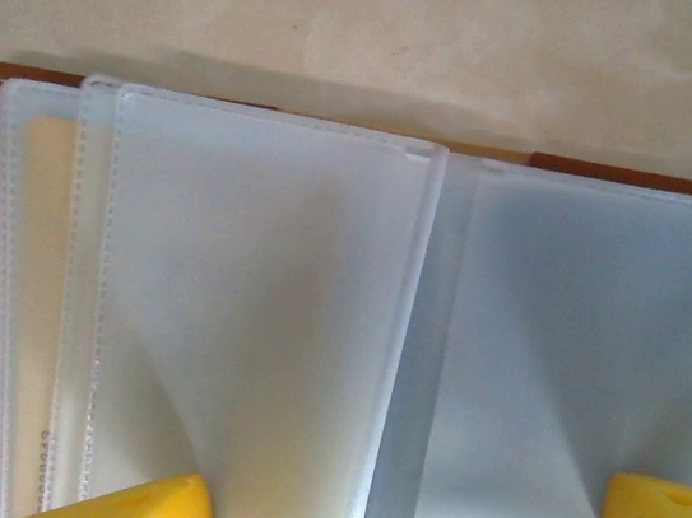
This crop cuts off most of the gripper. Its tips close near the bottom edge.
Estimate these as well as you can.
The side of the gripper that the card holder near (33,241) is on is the left.
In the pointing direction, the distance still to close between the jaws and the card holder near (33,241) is 3 centimeters.
